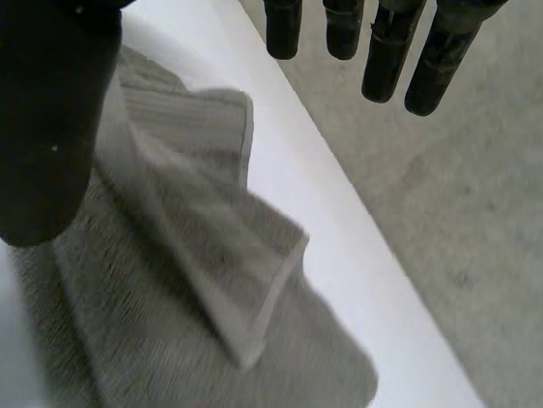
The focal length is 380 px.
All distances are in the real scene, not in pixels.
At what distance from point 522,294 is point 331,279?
1.048 ft

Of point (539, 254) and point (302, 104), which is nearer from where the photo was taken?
point (539, 254)

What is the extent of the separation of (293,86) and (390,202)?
30.1cm

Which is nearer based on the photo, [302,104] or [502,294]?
[502,294]

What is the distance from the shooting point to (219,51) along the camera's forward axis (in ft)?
1.91

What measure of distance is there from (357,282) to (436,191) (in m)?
0.24

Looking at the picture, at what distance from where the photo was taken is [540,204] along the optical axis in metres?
0.53

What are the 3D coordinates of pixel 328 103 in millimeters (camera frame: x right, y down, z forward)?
(106, -189, 715)

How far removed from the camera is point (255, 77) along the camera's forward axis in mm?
627

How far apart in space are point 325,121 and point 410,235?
259mm

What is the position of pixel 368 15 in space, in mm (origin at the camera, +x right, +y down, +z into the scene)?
(173, -335, 669)

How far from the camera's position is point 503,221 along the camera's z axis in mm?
558

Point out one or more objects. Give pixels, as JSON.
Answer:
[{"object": "towel", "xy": [202, 285]}]

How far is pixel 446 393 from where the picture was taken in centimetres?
49.7

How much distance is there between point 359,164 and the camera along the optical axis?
0.68 m

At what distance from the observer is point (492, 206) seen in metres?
0.57

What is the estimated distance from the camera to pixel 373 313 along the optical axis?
45.5cm
